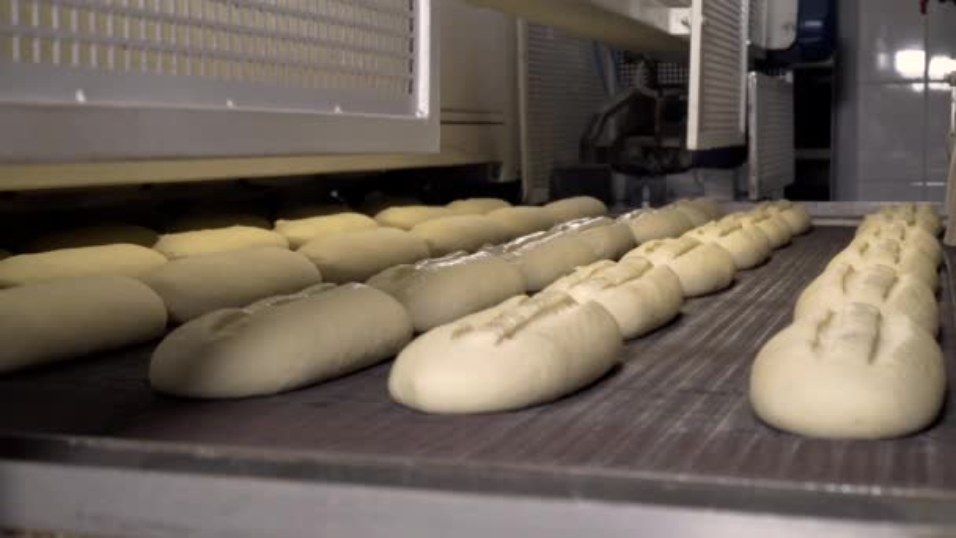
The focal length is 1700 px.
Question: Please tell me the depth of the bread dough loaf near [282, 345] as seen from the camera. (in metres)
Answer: 1.53 m

